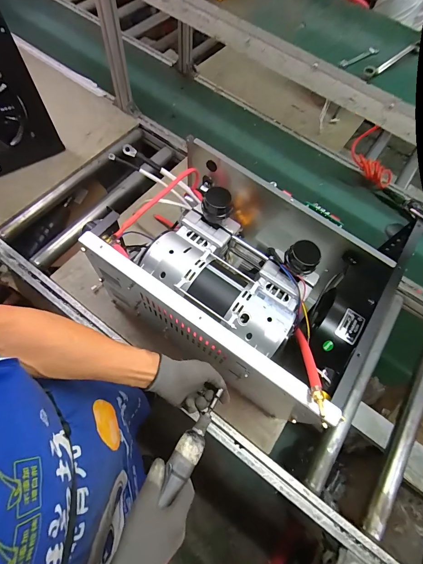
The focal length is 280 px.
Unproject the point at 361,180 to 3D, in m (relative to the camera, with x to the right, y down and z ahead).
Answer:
(0.554, -0.375, 1.032)

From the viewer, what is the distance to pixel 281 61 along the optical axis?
2.089ft

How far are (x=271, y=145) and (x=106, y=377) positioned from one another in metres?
1.043

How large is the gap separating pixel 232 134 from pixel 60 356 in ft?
3.397

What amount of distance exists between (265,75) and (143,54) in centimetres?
55.9

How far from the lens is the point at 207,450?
4.342 ft

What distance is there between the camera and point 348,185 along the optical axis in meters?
1.034

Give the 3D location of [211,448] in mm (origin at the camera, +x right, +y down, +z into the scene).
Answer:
(-1, 773, 1320)

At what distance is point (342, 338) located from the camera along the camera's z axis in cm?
50.5

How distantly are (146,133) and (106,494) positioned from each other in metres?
1.073

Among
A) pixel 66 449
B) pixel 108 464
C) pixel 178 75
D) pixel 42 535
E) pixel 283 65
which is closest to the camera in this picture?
pixel 42 535

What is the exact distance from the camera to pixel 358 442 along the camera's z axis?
1.118 m

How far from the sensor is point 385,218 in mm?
975

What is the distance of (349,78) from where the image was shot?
1.934 ft

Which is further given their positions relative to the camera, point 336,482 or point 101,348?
point 336,482

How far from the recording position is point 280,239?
79.0 cm

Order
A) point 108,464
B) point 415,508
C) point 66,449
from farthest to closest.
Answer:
point 415,508 > point 108,464 > point 66,449

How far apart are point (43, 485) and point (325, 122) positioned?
1.377 metres

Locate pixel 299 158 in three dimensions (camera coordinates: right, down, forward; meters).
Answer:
(0.338, -0.474, 1.071)

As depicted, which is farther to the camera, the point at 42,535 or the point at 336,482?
the point at 336,482

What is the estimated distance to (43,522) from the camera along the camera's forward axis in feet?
0.820

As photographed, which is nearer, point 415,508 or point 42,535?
point 42,535

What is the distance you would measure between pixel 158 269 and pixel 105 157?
2.117 ft
